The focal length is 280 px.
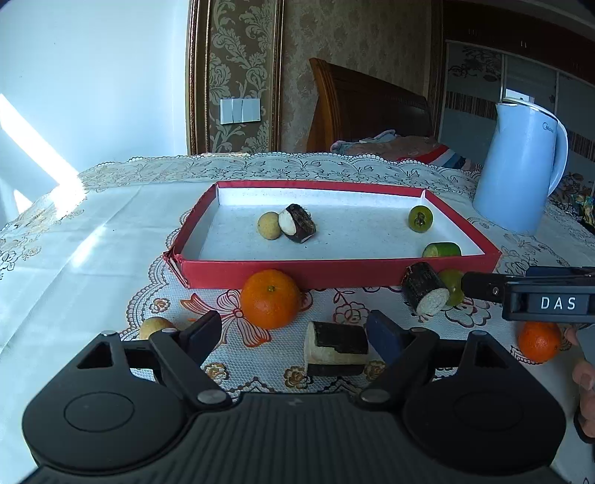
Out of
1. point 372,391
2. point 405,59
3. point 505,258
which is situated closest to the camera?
point 372,391

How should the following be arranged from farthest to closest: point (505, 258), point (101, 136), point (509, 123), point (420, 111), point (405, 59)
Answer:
point (420, 111), point (405, 59), point (101, 136), point (509, 123), point (505, 258)

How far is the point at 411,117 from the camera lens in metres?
1.93

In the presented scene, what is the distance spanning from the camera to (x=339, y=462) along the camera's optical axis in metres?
0.04

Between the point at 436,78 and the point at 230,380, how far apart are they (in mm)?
3349

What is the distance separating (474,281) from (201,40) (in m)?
0.94

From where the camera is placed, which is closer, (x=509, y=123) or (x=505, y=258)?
(x=505, y=258)

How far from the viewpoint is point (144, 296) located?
0.21 m

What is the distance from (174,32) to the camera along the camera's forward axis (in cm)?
61.4

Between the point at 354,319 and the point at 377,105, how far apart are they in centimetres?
164.0

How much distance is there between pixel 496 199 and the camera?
0.39 meters

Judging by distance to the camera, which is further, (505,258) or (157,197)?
(157,197)

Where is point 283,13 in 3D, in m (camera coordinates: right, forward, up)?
(-0.046, 0.834, 0.948)

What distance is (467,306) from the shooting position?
22.2 centimetres

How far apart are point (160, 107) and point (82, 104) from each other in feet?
0.86

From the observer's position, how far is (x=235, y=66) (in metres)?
0.80

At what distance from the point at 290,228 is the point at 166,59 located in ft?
2.55

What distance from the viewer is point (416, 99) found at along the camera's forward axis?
6.656ft

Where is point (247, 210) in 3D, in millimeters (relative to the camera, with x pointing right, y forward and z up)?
(-62, 366, 49)

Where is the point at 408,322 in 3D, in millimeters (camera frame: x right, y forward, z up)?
(93, 208, -61)

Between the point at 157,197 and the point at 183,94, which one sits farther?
the point at 183,94

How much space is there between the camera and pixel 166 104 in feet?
2.39

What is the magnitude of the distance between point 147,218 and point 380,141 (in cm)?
138.9
